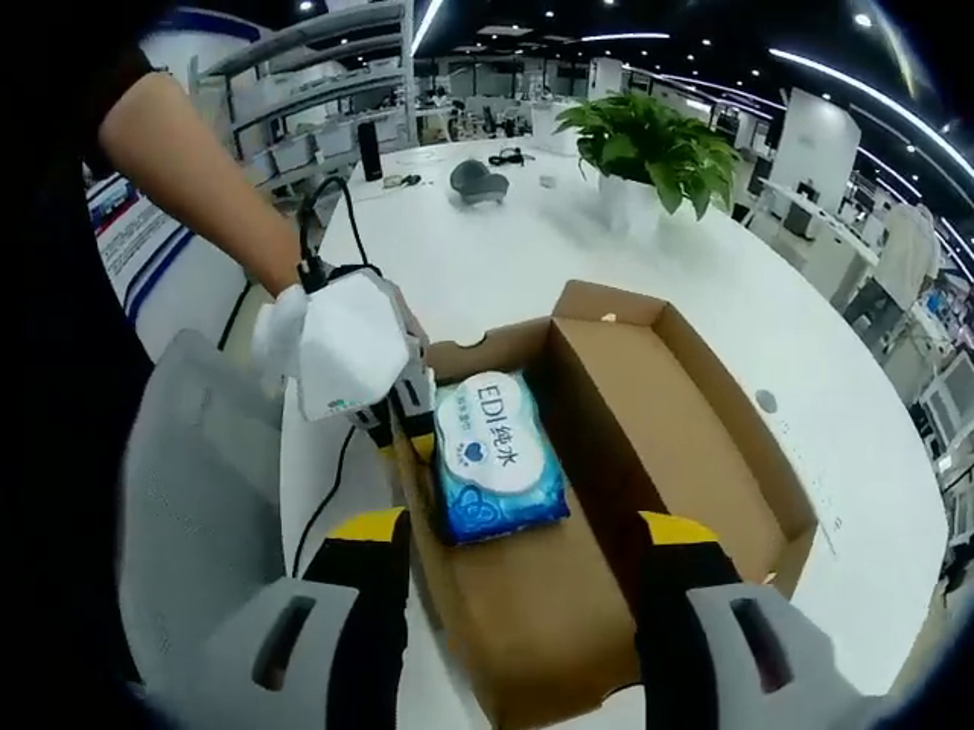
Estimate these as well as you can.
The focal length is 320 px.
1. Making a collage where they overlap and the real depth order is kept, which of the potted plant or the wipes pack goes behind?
The potted plant.
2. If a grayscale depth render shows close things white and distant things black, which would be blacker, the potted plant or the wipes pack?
The potted plant.
